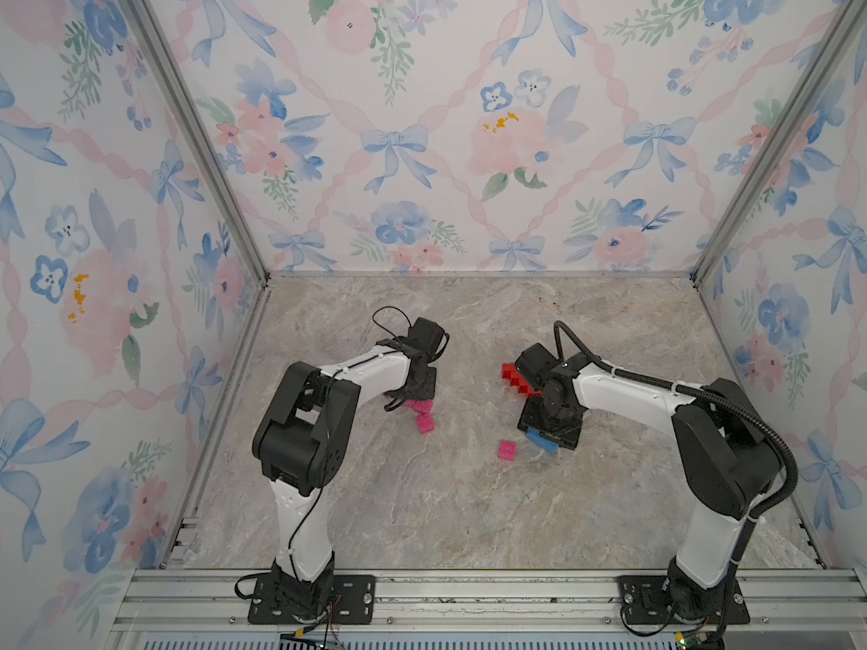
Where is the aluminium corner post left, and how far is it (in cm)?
(253, 253), 118.3 cm
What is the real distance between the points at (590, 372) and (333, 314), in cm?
71.7
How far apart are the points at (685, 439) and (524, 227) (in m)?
0.754
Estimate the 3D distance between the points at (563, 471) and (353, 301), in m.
0.645
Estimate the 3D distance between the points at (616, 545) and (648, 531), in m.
0.068
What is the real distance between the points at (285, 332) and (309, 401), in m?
0.597
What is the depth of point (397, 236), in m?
1.175
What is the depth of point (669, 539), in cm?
82.1
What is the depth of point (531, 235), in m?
1.177
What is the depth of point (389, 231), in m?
1.162
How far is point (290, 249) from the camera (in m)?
1.203
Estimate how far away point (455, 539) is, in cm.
82.0
